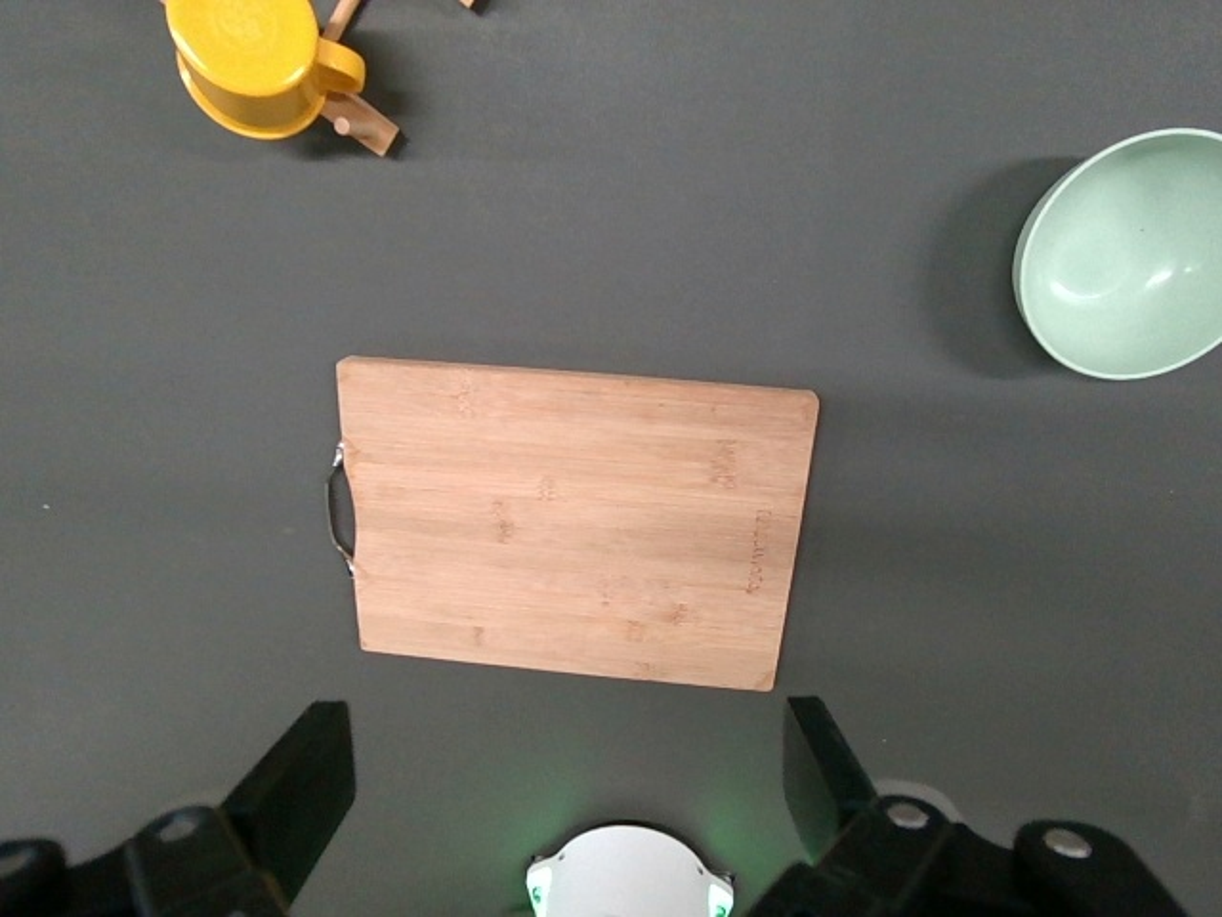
[INFO] estimated width of the wooden board: 12.8 inches
[INFO] the green bowl camera range: 17.7 inches
[INFO] the wooden board distance to camera: 21.1 inches
